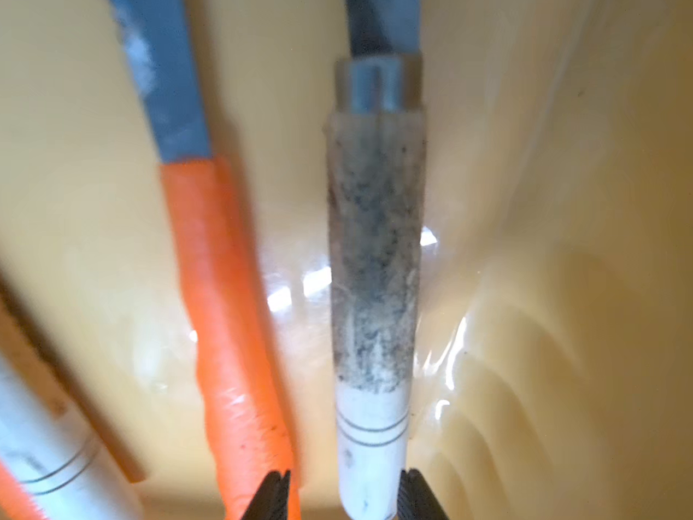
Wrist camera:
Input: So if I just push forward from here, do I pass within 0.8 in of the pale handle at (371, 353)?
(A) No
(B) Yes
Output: A
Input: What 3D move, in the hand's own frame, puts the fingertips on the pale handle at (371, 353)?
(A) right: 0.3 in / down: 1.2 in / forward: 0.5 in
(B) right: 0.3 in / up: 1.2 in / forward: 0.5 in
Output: B
